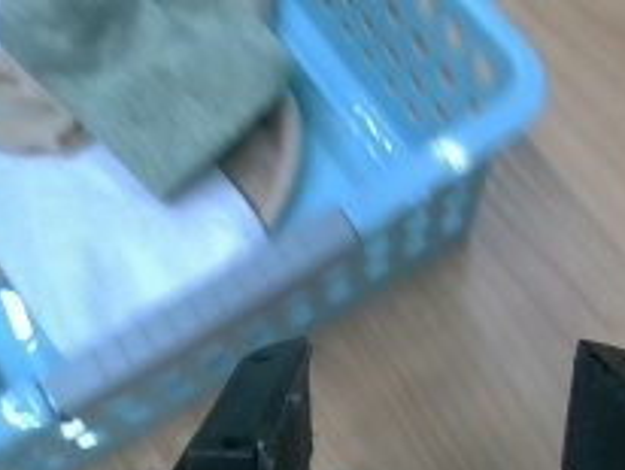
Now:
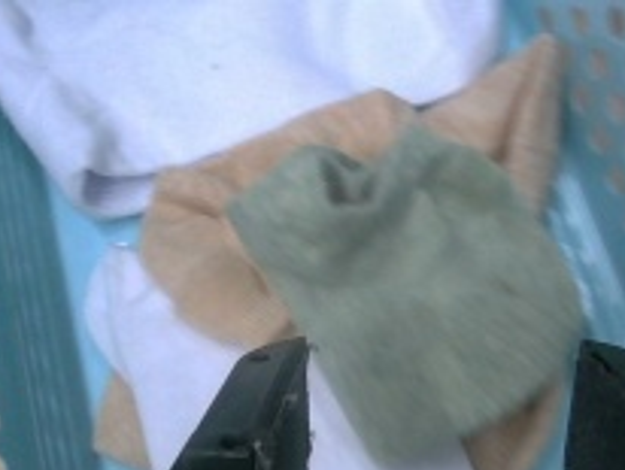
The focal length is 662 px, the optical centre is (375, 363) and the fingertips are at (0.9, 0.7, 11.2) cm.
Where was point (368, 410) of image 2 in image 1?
[139, 153]
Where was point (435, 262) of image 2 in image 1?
[164, 37]
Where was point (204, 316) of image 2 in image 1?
[10, 138]
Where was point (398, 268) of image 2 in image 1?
[137, 49]
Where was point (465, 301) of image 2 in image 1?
[190, 56]
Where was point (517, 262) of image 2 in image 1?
[229, 30]
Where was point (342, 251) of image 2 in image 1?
[84, 34]
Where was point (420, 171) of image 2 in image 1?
out of view
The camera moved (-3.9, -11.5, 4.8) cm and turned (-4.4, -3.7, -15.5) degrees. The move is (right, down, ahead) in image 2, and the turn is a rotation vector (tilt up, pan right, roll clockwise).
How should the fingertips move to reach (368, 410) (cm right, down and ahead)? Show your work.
In image 1: (139, 153)
Lens distortion: small
Without the rotation = (139, 153) rotated by (4.4, 3.7, 15.5) degrees = (251, 49)
Shift in y = 49 - 410 = -361 px
Pixels from centre = 49 - 363 = -314 px
Depth = (focal length * move down - pixels from centre * move ahead) / shift = (662 * (-11.5) - (-314) * 4.8) / (-361) = (-7613 - (-1507.2)) / (-361) = -6105.8 / (-361) = 16.9 cm
Right of the camera = (x - centre x) * depth / focal length = (368 - 375) * 16.9 / 662 = -0.2 cm
Down from the camera = (y - centre y) * depth / focal length = (410 - 363) * 16.9 / 662 = 1.2 cm
Offset = (right, down, depth) - fingertips = (-0.2, 1.2, 16.9) - (0.9, 0.7, 11.2) = (-1.1, 0.5, 5.7) cm
Would closing now pinch that exact spot? no
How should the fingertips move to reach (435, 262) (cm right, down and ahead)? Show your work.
In image 1: (164, 37)
Lens distortion: small
Without the rotation = (164, 37) rotated by (4.4, 3.7, 15.5) degrees = (305, -64)
Shift in y = -64 - 262 = -326 px
Pixels from centre = -64 - 363 = -427 px
Depth = (focal length * move down - pixels from centre * move ahead) / shift = (662 * (-11.5) - (-427) * 4.8) / (-326) = (-7613 - (-2049.6)) / (-326) = -5563.4 / (-326) = 17.1 cm
Right of the camera = (x - centre x) * depth / focal length = (435 - 375) * 17.1 / 662 = 1.5 cm
Down from the camera = (y - centre y) * depth / focal length = (262 - 363) * 17.1 / 662 = -2.6 cm
Offset = (right, down, depth) - fingertips = (1.5, -2.6, 17.1) - (0.9, 0.7, 11.2) = (0.6, -3.3, 5.9) cm
Would closing now pinch that exact spot? no
